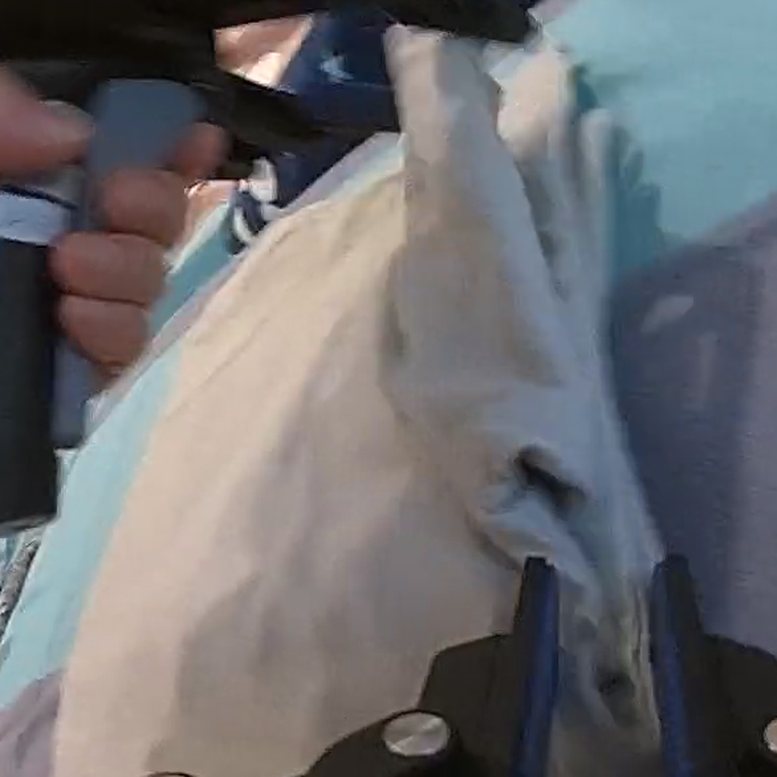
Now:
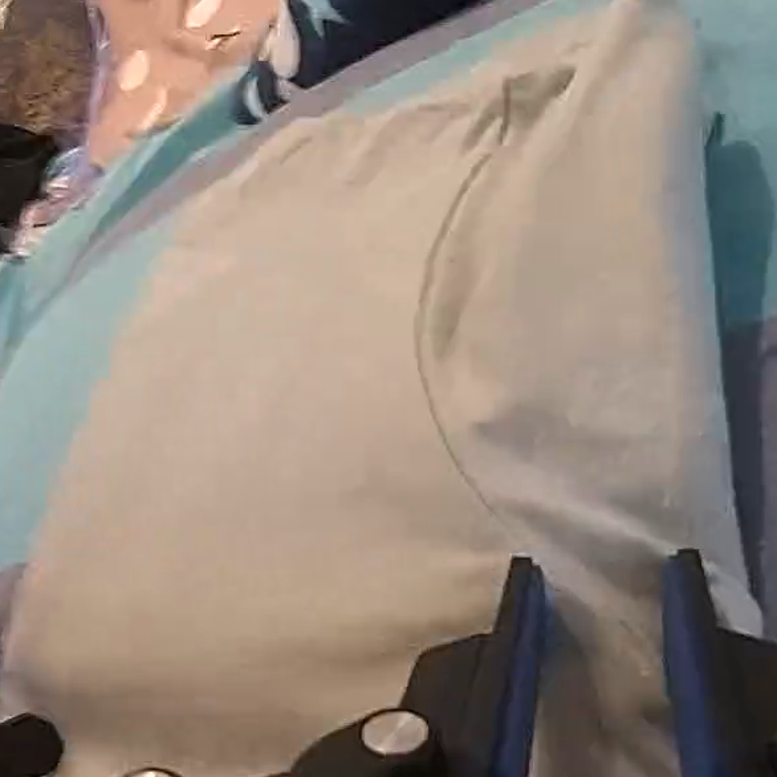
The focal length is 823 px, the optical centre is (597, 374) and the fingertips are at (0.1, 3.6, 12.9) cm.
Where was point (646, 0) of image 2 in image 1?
[549, 49]
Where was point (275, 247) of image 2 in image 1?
[273, 323]
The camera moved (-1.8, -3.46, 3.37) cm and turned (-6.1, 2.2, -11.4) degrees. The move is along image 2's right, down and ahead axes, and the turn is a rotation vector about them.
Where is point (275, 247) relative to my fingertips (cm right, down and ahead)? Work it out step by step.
Same point in image 1: (273, 323)
Lens distortion: noticeable, but triangulation still works here
Without the rotation = (273, 323) rotated by (6.1, -2.2, 11.4) degrees = (256, 164)
Parallax in y = 164 - 247 = -83 px
Pixels from centre = 164 - 374 = -210 px
Depth = (focal length × move down - pixels from centre × move ahead) / parallax = (823 × (-3.46) - (-210) × 3.37) / (-83) = (-2847.58 - (-707.7)) / (-83) = -2139.88 / (-83) = 25.8 cm
Right of the camera ≈ -10.8 cm
Down from the camera ≈ -4.3 cm
From the fingertips = (right, down, depth) - fingertips = (-10.8, -4.3, 25.8) - (0.1, 3.6, 12.9) = (-10.9, -7.9, 12.9) cm
Between the fingers? no
